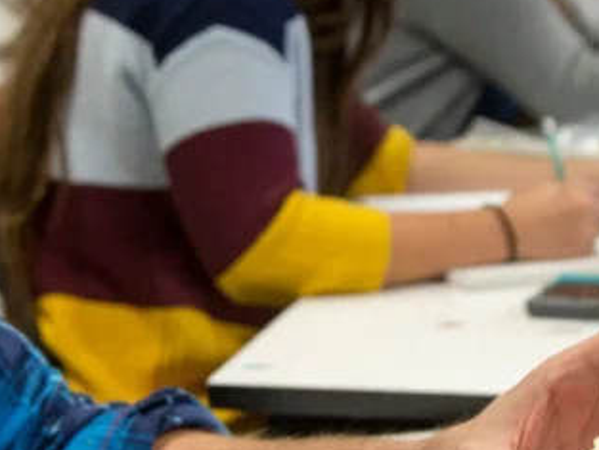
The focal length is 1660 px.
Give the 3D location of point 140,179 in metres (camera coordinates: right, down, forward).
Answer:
(-0.16, -0.05, 1.68)

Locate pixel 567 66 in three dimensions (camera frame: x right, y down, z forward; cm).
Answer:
(39, -23, 237)

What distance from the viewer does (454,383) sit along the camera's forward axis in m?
1.28

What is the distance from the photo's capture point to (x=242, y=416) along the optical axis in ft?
4.70

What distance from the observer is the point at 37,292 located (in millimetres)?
1728

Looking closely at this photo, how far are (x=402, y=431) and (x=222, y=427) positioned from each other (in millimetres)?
192

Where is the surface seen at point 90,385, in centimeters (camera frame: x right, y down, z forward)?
(-21, 16, 167)

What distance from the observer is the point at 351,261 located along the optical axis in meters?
1.59

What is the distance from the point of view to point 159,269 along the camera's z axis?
1666 millimetres

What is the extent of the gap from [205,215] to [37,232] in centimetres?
25

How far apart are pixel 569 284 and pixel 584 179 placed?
305mm

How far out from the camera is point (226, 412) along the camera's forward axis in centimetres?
144

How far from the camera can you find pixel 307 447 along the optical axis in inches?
41.6

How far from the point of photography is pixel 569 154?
222 centimetres

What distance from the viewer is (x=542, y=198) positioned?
1.68 metres
